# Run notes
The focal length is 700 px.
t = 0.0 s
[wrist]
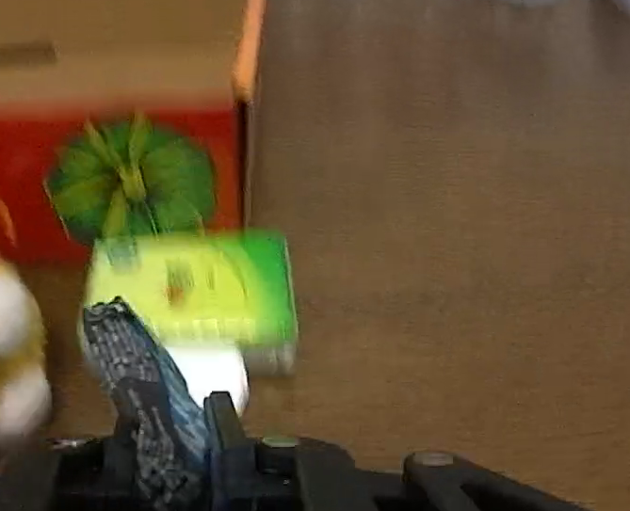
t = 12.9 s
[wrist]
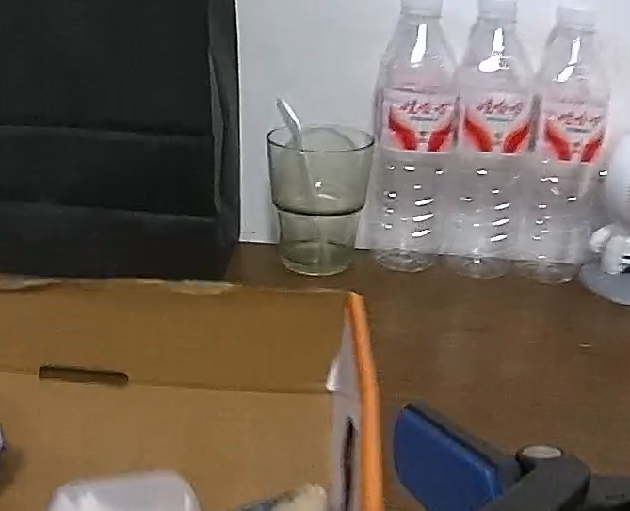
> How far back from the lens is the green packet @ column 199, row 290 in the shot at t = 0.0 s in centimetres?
21.9
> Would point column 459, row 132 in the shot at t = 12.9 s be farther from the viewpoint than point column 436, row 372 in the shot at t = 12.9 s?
yes
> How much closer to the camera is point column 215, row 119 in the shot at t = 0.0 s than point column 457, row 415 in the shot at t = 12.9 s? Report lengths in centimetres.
19.9
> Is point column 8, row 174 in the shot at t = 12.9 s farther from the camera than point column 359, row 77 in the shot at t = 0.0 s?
yes
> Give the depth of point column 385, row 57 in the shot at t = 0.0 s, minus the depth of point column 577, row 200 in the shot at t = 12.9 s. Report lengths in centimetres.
-12.1
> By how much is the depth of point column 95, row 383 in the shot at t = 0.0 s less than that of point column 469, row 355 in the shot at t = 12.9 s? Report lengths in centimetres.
27.2
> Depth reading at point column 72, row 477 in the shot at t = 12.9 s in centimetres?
34.4
